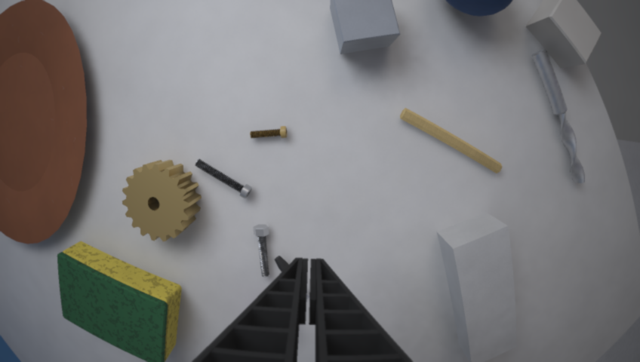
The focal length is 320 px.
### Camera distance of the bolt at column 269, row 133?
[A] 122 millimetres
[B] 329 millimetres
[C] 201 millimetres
[C]

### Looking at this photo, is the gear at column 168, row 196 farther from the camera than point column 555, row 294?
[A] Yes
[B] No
[B]

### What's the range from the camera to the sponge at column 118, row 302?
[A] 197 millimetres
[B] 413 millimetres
[A]

